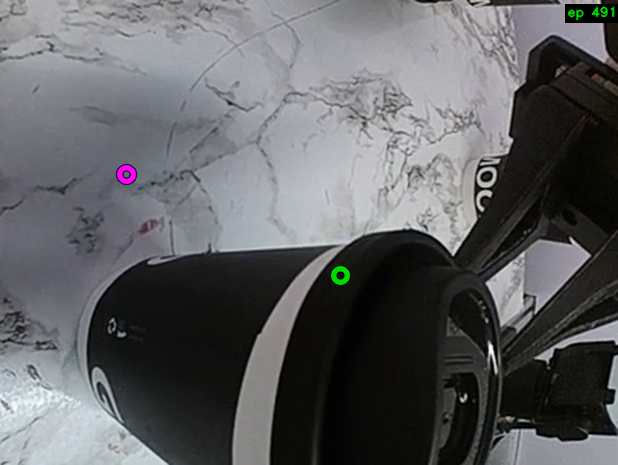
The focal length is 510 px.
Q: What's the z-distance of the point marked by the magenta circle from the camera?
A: 181 millimetres
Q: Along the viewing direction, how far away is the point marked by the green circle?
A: 97 millimetres
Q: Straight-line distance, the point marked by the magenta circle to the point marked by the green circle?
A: 115 millimetres
